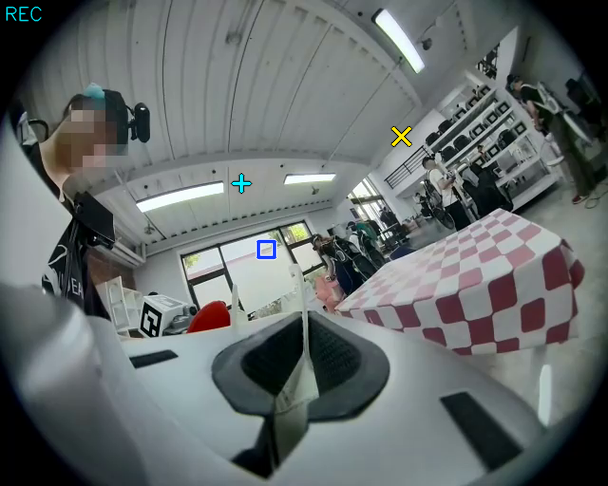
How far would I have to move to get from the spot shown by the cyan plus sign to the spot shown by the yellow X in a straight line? 3.72 meters
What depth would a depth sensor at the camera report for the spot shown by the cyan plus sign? 2.41 meters
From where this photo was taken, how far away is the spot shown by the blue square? 3.85 meters
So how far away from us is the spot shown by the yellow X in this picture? 2.54 meters
